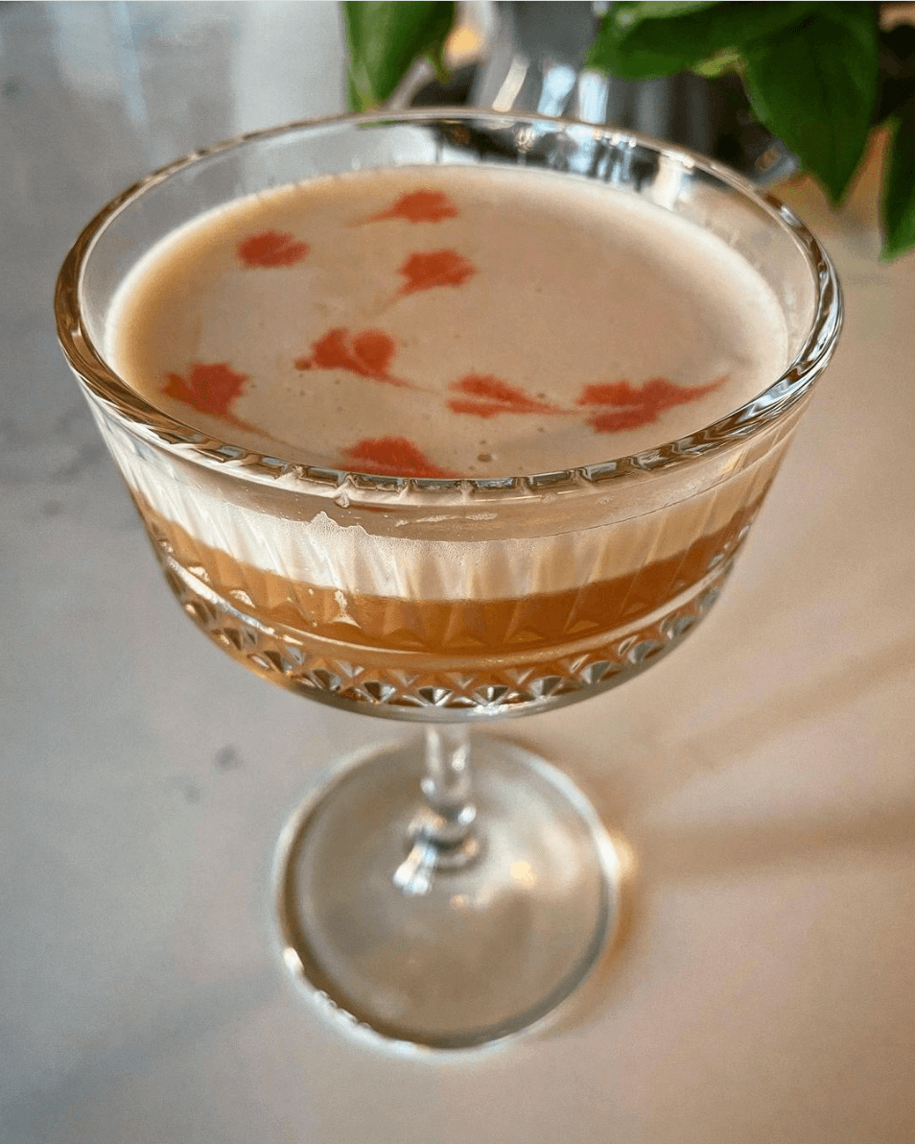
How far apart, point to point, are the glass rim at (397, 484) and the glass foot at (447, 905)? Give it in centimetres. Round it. 14 cm
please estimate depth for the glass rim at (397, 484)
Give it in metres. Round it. 0.20 m
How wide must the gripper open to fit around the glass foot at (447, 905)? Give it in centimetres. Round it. 7 cm
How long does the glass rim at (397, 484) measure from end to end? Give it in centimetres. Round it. 10 cm
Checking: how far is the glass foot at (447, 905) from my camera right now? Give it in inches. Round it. 12 in
